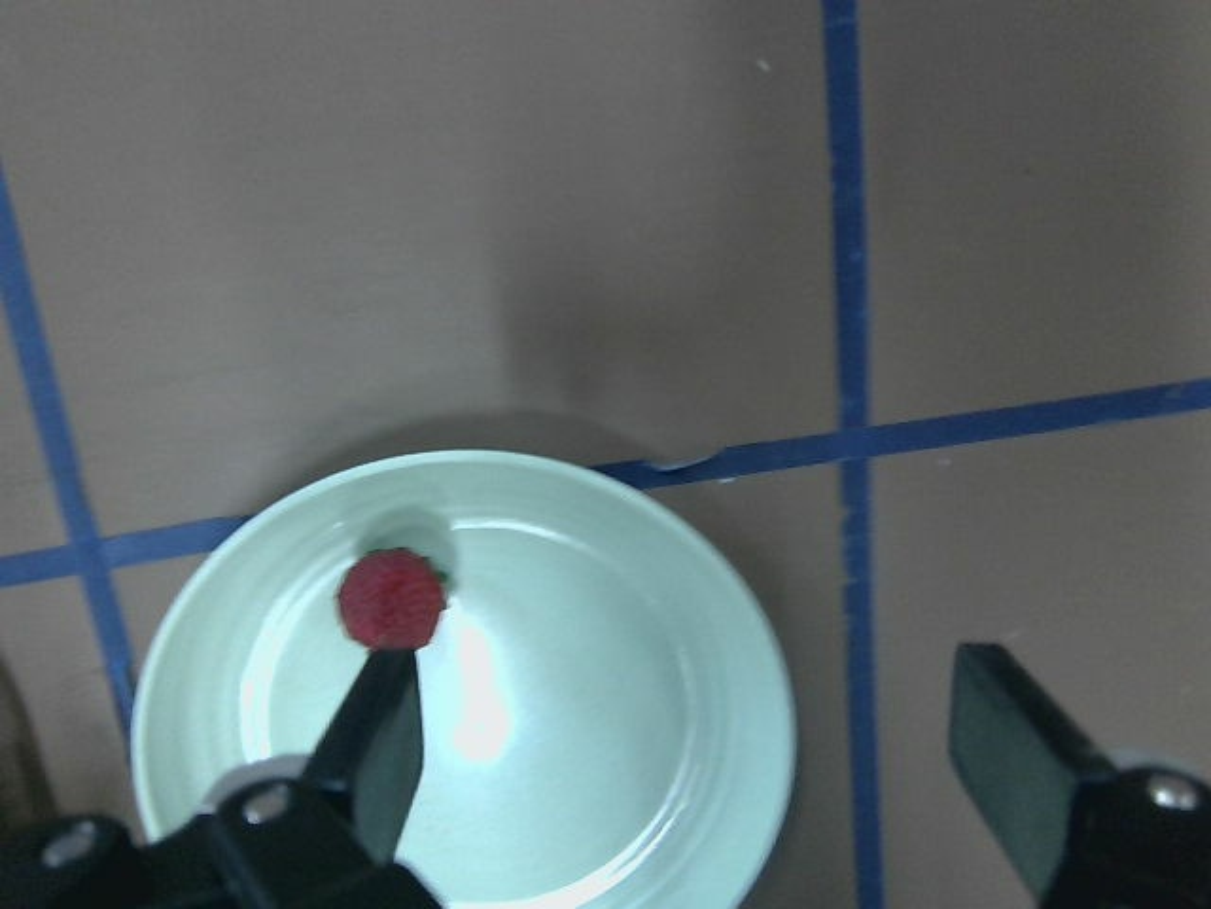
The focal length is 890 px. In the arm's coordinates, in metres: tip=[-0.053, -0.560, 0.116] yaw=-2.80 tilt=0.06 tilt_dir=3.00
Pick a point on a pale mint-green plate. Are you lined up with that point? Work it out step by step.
Pale mint-green plate: at (608, 692)
Where the gripper would land: (650, 513)
Gap right in the image ≈ -0.013 m
Gap up in the image ≈ -0.066 m
Image right, in the arm's axes = (cos(yaw), sin(yaw)) = (cos(-2.80), sin(-2.80)) = (-0.942, -0.335)
Image up, in the arm's axes = (-sin(yaw), cos(yaw)) = (0.335, -0.942)
Move = gap right · image right + gap up · image up = -0.013 · (-0.942, -0.335) + (-0.066) · (0.335, -0.942) = (-0.010, 0.067) m
New position = tip + move = (-0.053, -0.560) + (-0.010, 0.067) = (-0.063, -0.493) m
Length of the move = √((-0.010)² + 0.067²) = 0.068 m
Lined up (within 0.02 m)? 0.068 ≥ 0.02, so no
